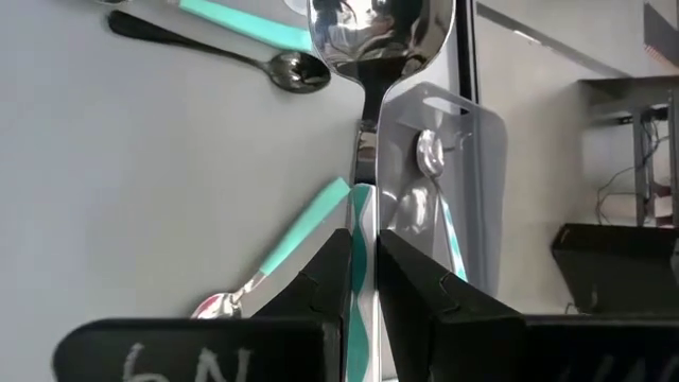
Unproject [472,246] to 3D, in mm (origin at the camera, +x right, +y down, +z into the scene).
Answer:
(144, 63, 366)

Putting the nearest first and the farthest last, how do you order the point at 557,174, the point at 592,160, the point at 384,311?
the point at 384,311
the point at 557,174
the point at 592,160

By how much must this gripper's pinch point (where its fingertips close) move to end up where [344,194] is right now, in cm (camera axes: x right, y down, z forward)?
(-0.4, -1.2, 21.5)

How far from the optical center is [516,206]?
6.522 feet

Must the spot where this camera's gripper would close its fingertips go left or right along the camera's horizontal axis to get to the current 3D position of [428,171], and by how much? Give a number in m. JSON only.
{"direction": "right", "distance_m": 0.087}

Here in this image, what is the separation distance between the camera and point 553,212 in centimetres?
220.5

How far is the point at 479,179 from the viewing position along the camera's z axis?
38.4 cm

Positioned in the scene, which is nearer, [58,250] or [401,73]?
[401,73]

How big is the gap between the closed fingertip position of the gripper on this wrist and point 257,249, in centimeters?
19.9

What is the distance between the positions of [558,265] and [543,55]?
1.37 metres

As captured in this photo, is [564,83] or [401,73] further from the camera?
[564,83]

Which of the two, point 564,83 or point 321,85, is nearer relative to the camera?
point 321,85

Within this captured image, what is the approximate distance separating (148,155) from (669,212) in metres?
3.39

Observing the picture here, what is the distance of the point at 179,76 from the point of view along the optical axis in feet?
0.86

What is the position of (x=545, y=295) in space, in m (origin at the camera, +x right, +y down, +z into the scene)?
(1.293, 0.667, 2.117)

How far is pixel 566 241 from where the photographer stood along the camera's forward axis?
2.13 metres

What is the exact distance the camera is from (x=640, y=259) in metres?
1.77

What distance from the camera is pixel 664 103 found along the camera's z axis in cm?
224.1

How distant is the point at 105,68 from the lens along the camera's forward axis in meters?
0.24

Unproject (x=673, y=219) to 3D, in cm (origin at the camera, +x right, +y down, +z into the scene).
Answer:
(237.2, 22.1, 240.7)

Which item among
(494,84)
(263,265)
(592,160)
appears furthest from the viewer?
(592,160)

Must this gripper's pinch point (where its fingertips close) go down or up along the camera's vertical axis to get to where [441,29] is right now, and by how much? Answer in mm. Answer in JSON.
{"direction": "up", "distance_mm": 64}

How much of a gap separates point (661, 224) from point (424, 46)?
3253 millimetres

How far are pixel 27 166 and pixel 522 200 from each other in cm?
222.4

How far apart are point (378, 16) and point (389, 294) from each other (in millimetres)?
80

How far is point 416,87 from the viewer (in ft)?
0.94

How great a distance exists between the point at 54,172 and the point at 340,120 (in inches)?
8.96
